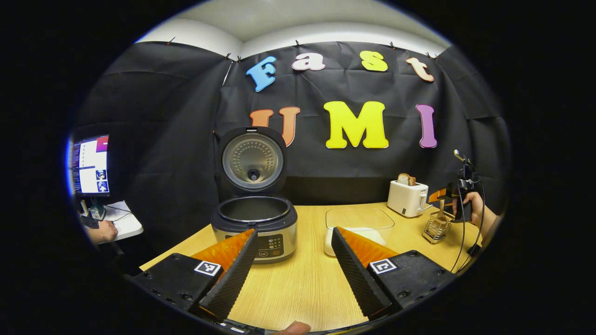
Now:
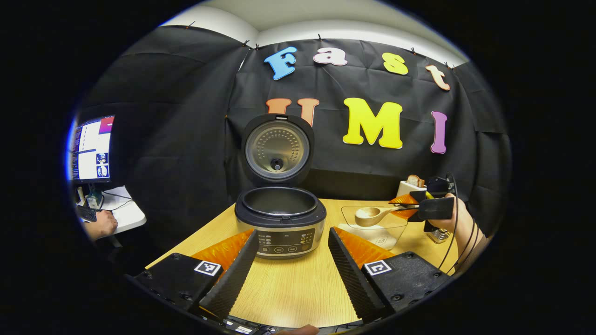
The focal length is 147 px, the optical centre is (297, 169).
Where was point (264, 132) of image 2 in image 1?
[238, 145]
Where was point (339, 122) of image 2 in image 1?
[321, 127]
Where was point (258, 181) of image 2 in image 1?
[239, 192]
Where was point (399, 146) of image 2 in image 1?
[385, 145]
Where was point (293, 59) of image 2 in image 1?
[272, 69]
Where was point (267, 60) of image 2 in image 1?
[249, 72]
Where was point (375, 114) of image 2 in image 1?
[356, 115]
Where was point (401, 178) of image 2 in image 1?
[391, 178]
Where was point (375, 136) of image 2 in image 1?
[359, 137]
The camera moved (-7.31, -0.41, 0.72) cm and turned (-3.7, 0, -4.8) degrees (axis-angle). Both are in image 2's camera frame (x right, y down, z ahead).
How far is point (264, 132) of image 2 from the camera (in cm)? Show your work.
Match in image 1: (238, 145)
Lens distortion: too large to triangulate
Depth ≈ 38.8 cm
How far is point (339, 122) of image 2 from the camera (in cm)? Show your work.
Match in image 1: (321, 127)
Lens distortion: too large to triangulate
Depth ≈ 70.0 cm
